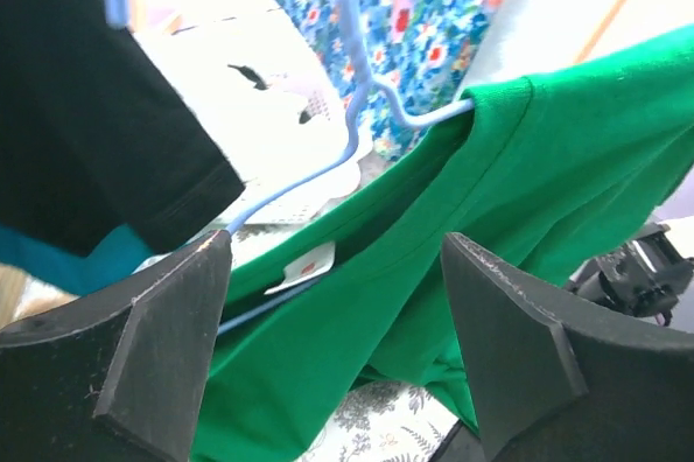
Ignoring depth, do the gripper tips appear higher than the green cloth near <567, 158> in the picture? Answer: no
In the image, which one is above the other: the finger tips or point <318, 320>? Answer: the finger tips
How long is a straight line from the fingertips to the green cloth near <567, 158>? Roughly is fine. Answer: roughly 4 inches
